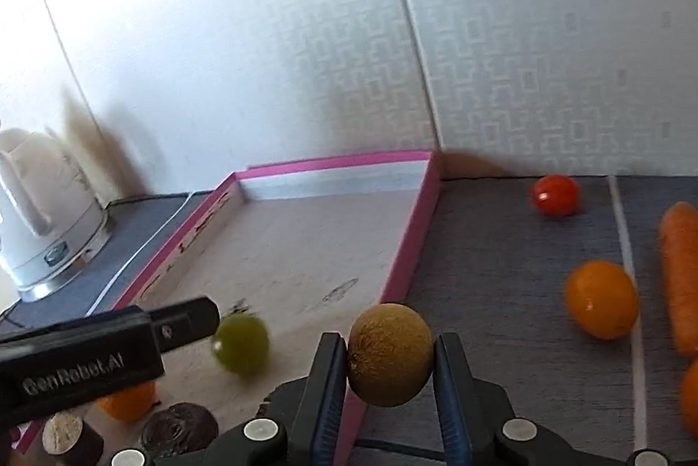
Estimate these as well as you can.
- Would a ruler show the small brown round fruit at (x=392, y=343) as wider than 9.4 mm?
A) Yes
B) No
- A)
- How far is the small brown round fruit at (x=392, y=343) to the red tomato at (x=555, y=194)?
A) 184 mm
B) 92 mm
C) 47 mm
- A)
